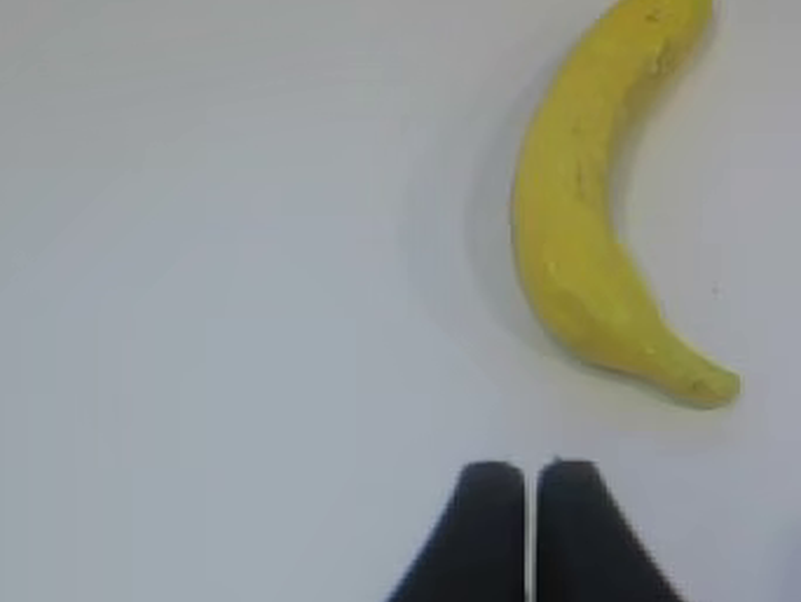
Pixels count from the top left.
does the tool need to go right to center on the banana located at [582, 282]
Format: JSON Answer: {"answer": true}
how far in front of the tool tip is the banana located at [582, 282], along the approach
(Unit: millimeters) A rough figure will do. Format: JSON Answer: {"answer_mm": 240}
